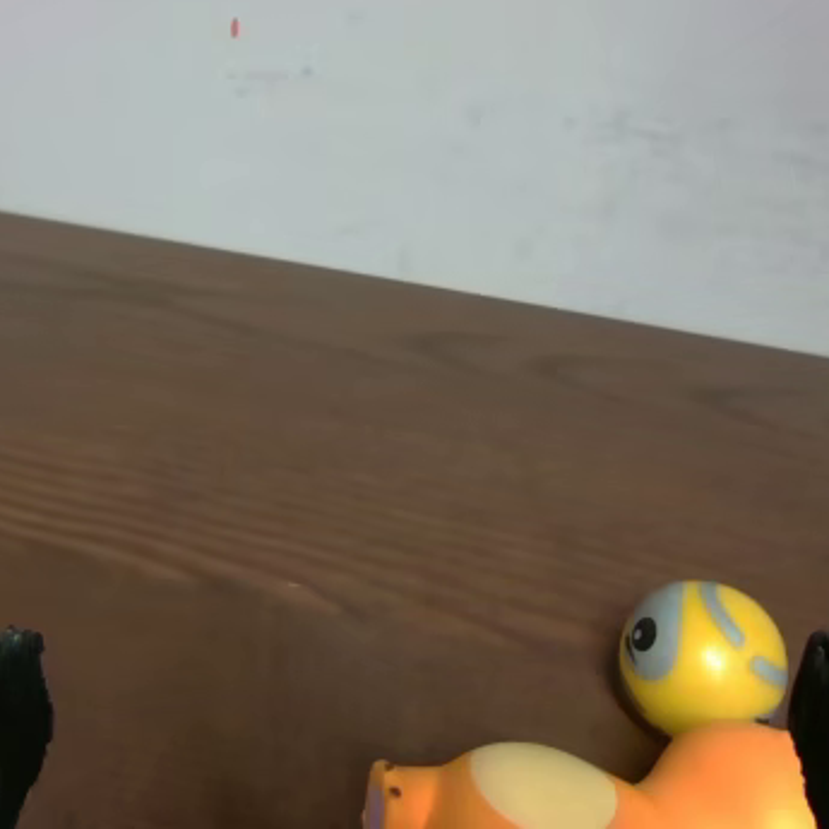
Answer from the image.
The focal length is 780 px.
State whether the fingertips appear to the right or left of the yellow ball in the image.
left
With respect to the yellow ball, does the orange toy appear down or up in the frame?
down
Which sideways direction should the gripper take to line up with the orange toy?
right
